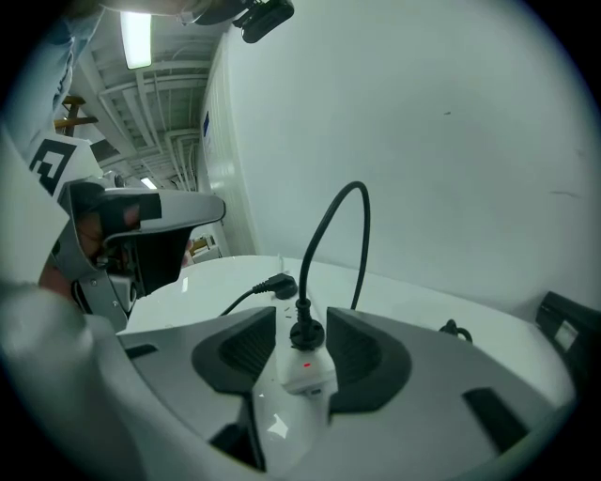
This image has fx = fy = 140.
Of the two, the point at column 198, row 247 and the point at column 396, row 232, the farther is the point at column 198, row 247.
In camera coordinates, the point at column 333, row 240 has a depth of 31 cm.
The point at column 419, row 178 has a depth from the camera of 15 cm.
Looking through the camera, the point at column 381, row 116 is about 15 cm away.
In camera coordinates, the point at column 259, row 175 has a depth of 46 cm.
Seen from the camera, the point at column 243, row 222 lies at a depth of 75 cm.
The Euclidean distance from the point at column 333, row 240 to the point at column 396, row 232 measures 13 cm.
